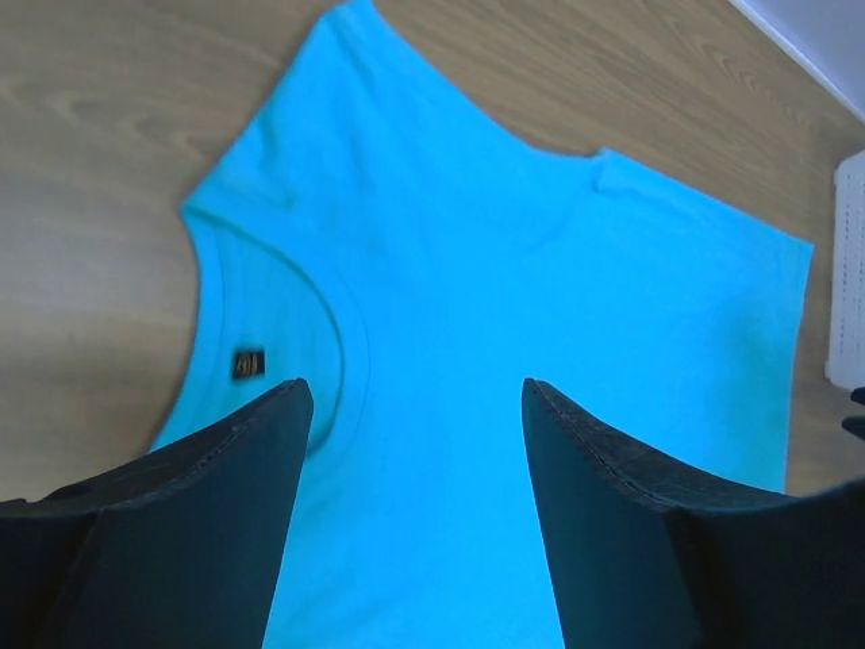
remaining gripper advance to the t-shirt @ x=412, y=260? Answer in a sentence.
Along the gripper's pointing direction, the t-shirt lies ahead of the fingertips by 6.4in.
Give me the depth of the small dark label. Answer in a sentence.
Seen from the camera, the small dark label lies at a depth of 11.0in.
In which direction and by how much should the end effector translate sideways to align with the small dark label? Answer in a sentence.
For the fingers to line up with the small dark label, the hand should shift 3.7in to the left.
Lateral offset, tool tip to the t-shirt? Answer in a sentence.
The side offset from the fingertips to the t-shirt works out to 0.3in to the left.
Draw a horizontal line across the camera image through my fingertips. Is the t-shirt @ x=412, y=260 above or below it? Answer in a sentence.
In the camera image, the t-shirt @ x=412, y=260 is above the fingertips.
